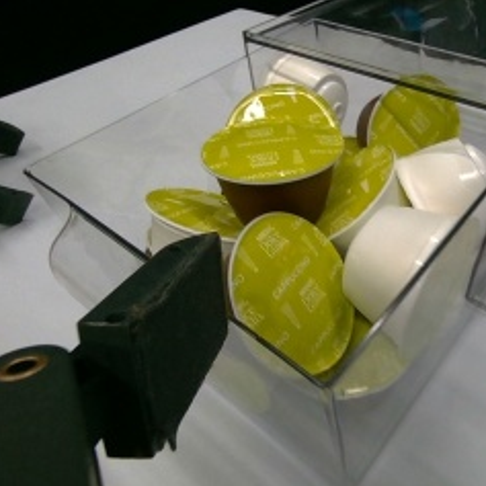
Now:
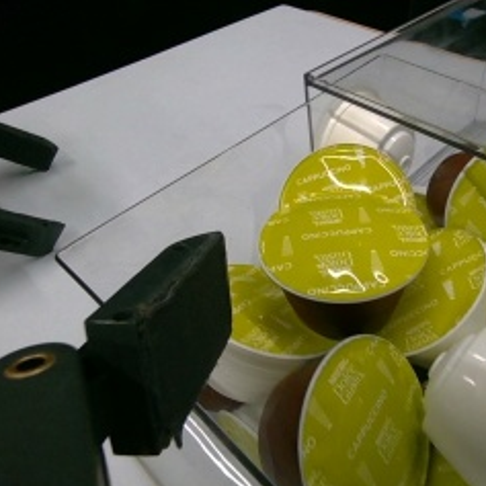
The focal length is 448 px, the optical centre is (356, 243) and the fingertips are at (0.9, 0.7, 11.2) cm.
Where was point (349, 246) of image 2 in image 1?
[276, 148]
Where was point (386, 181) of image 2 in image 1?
[314, 112]
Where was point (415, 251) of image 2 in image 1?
[331, 150]
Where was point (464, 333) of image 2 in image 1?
[373, 212]
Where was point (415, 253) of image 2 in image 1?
[331, 151]
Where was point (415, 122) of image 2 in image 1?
[335, 59]
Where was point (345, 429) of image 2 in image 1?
[270, 275]
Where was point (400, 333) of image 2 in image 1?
[326, 225]
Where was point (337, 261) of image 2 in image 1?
[265, 158]
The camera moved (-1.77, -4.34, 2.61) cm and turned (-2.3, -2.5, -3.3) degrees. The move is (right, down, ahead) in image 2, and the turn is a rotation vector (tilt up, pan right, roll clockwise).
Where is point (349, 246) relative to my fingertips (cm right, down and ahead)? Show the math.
Match in image 1: (276, 148)
Lens distortion: small
Corrected for the turn = (276, 148) rotated by (2.3, 2.5, 3.3) degrees = (301, 126)
Parallax in y = 126 - 246 = -120 px
Pixels from centre = 126 - 243 = -117 px
Depth = (focal length × move down - pixels from centre × move ahead) / parallax = (448 × (-4.34) - (-117) × 2.61) / (-120) = (-1944.32 - (-305.37)) / (-120) = -1638.95 / (-120) = 13.7 cm
Right of the camera = (x - centre x) × depth / focal length = (349 - 356) × 13.7 / 448 = -0.2 cm
Down from the camera = (y - centre y) × depth / focal length = (246 - 243) × 13.7 / 448 = 0.1 cm
Offset = (right, down, depth) - fingertips = (-0.2, 0.1, 13.7) - (0.9, 0.7, 11.2) = (-1.1, -0.6, 2.5) cm
Is that point where the fingertips would close? no
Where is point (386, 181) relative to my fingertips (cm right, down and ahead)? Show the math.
Match in image 1: (314, 112)
Lens distortion: small
Corrected for the turn = (314, 112) rotated by (2.3, 2.5, 3.3) degrees = (341, 91)
Parallax in y = 91 - 181 = -90 px
Pixels from centre = 91 - 243 = -152 px
Depth = (focal length × move down - pixels from centre × move ahead) / parallax = (448 × (-4.34) - (-152) × 2.61) / (-90) = (-1944.32 - (-396.72)) / (-90) = -1547.6 / (-90) = 17.2 cm
Right of the camera = (x - centre x) × depth / focal length = (386 - 356) × 17.2 / 448 = 1.2 cm
Down from the camera = (y - centre y) × depth / focal length = (181 - 243) × 17.2 / 448 = -2.4 cm
Offset = (right, down, depth) - fingertips = (1.2, -2.4, 17.2) - (0.9, 0.7, 11.2) = (0.3, -3.1, 6.0) cm
Is that point where the fingertips would close? no
